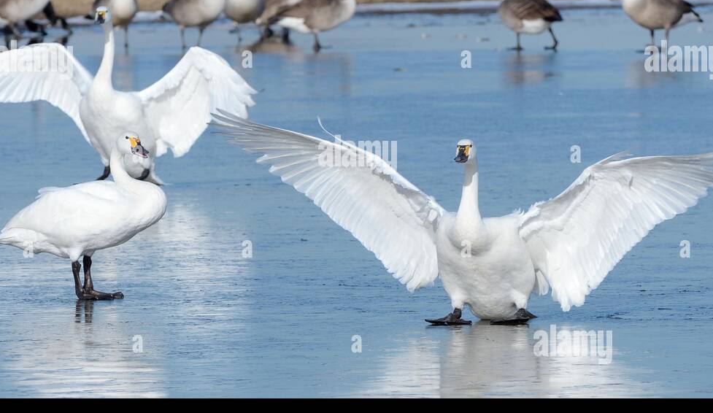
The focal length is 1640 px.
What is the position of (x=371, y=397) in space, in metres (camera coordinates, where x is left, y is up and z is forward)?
(-0.06, -0.76, 6.58)

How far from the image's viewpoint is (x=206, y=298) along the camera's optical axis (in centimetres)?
876

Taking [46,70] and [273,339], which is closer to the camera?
[273,339]

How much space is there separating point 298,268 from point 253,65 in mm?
12636

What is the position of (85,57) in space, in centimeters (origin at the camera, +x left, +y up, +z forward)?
(377, 208, 2283)

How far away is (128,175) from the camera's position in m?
8.98

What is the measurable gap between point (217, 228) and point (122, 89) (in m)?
8.02

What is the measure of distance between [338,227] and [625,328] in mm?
3304

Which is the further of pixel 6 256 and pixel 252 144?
pixel 6 256

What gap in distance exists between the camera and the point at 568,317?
8287mm

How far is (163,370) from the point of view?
279 inches

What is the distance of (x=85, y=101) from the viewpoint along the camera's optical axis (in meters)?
12.8

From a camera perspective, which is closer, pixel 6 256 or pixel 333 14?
pixel 6 256

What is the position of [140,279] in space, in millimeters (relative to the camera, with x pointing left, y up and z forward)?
(1247, -419, 9483)

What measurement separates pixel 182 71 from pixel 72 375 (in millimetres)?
6217

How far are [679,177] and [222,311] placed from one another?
240 cm

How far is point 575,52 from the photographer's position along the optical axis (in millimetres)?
23210

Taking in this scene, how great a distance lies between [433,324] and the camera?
320 inches

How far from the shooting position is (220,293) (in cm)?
887

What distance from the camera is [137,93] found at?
13.0 meters

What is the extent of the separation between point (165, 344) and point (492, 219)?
1675 millimetres
